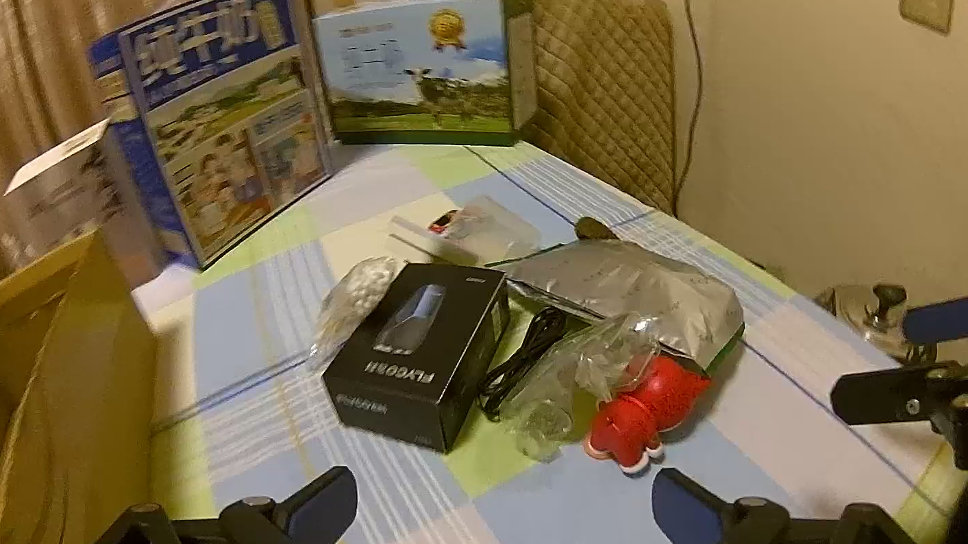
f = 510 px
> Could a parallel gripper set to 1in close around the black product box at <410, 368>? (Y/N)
N
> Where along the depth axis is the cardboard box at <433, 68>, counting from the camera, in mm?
Approximately 581mm.
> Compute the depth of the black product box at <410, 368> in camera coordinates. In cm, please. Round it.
About 30cm.
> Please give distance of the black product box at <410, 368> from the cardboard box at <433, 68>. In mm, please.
468mm
